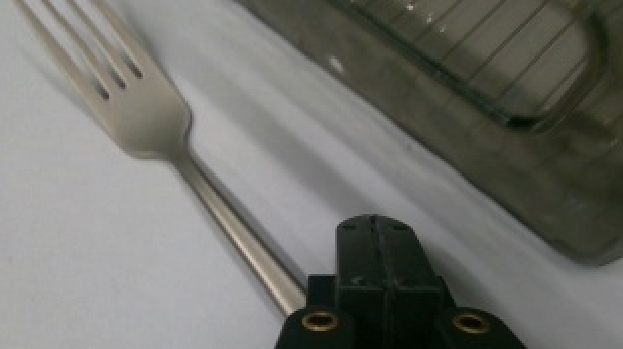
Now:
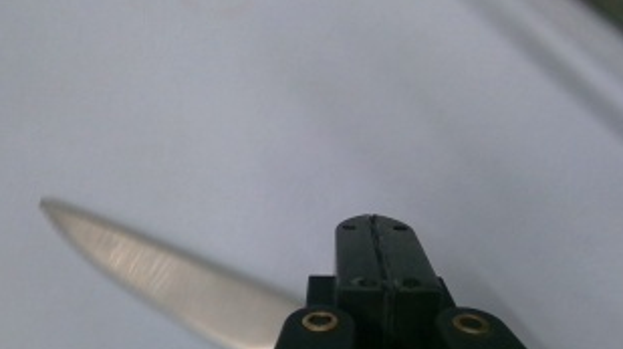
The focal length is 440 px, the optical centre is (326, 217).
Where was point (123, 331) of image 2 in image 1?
out of view
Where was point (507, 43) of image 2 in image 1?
[243, 130]
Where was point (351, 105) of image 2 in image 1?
[40, 235]
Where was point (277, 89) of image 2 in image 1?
out of view
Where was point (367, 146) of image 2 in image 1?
[56, 291]
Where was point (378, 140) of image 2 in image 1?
[70, 280]
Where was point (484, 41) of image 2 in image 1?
[216, 130]
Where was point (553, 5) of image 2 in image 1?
[301, 76]
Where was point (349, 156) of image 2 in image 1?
[30, 308]
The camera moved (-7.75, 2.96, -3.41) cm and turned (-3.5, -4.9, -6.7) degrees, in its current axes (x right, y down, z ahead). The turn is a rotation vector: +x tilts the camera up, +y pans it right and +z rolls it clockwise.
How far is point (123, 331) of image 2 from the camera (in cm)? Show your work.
Match in image 1: out of view, so can't triangulate
Estimated depth ~ 14.3 cm
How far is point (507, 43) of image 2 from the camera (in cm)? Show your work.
Match in image 1: (243, 130)
Lens distortion: small
With the camera's turn undone = (243, 130) rotated by (3.5, 4.9, 6.7) degrees = (293, 96)
Parallax in x = 293 - 507 = -214 px
Pixels from centre = 293 - 326 = -33 px
Depth = (focal length * move right - pixels from centre * move ahead) / parallax = (440 * (-7.75) - (-33) * (-3.41)) / (-214) = (-3410 - 112.53) / (-214) = -3522.53 / (-214) = 16.5 cm
